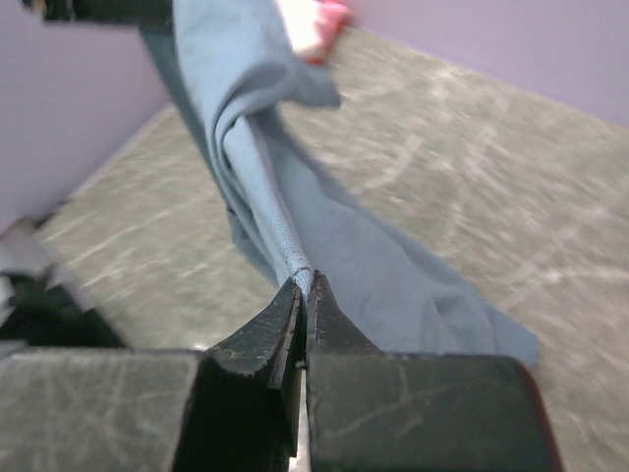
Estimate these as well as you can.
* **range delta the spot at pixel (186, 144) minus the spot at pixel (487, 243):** 8 inches
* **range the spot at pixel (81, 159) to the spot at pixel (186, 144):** 9 inches
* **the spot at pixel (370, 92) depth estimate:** 27 inches
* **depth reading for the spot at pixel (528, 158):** 23 inches
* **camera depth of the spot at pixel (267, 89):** 9 inches
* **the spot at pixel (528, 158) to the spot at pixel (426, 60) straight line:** 11 inches
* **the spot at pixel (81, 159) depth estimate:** 29 inches
